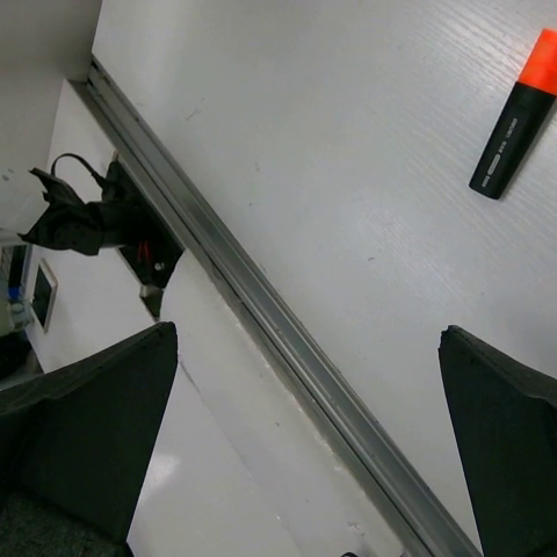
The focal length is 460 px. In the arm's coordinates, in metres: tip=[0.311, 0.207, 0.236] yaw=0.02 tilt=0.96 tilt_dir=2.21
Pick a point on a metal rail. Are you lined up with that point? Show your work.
Metal rail: at (416, 515)
Spot straight below the gripper: (519, 270)
Gap right in the picture ≈ -0.079 m
Gap up in the picture ≈ -0.229 m
Picture right, in the arm's axes = (cos(yaw), sin(yaw)) = (cos(0.02), sin(0.02)) = (1.000, 0.020)
Picture up, in the arm's axes = (-sin(yaw), cos(yaw)) = (-0.020, 1.000)
Move = gap right × picture right + gap up × picture up = -0.079 × (1.000, 0.020) + (-0.229) × (-0.020, 1.000) = (-0.074, -0.231) m
Goal = tip + move = (0.311, 0.207) + (-0.074, -0.231) = (0.237, -0.024) m
Distance to move = √((-0.074)² + (-0.231)²) = 0.243 m
Lined up (within 0.02 m)? 0.243 ≥ 0.02, so no
